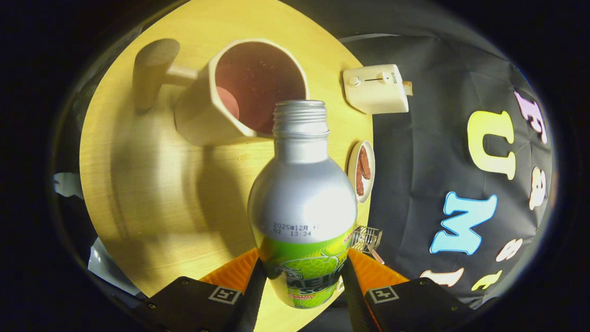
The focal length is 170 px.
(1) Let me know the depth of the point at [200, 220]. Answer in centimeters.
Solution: 19.1
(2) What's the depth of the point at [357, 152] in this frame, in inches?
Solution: 17.7
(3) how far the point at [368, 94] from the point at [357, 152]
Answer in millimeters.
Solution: 186
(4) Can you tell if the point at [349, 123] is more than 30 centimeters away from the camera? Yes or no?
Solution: yes
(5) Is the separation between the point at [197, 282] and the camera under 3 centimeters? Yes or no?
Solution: no
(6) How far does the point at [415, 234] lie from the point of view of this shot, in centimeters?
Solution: 56.8
